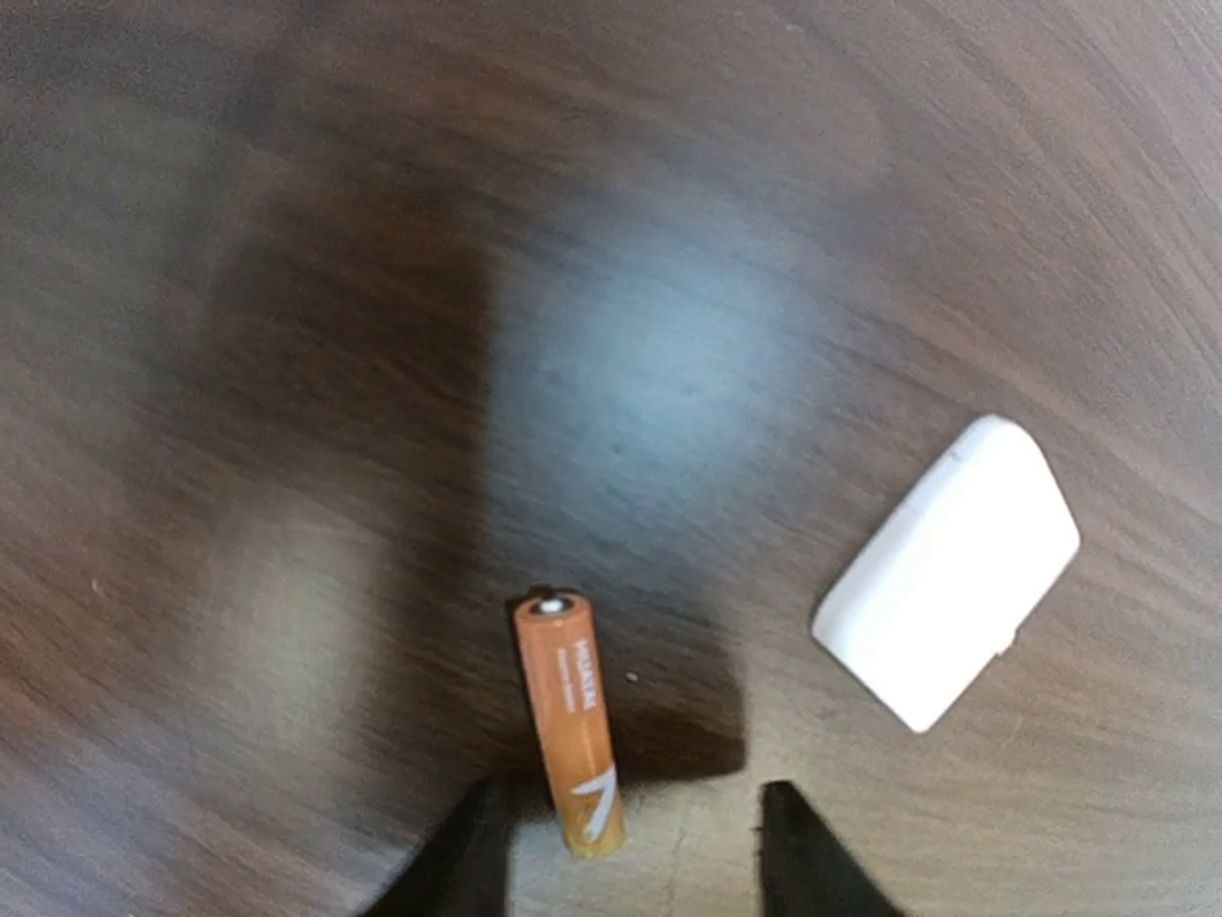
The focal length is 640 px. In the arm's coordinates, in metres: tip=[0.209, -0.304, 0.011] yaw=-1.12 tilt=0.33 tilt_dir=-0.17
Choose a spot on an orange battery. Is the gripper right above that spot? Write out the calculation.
Orange battery: at (554, 621)
Spot straight below the gripper: (634, 811)
Error right in the picture ≈ -0.012 m
Error up in the picture ≈ 0.036 m
Picture right, in the arm's axes = (cos(yaw), sin(yaw)) = (cos(-1.12), sin(-1.12)) = (0.436, -0.900)
Picture up, in the arm's axes = (-sin(yaw), cos(yaw)) = (0.900, 0.436)
Move = error right × picture right + error up × picture up = -0.012 × (0.436, -0.900) + 0.036 × (0.900, 0.436) = (0.027, 0.026) m
Target = tip + move = (0.209, -0.304) + (0.027, 0.026) = (0.236, -0.278) m
Distance to move = √(0.027² + 0.026²) = 0.037 m
Lined up (within 0.02 m)? 0.037 ≥ 0.02, so no
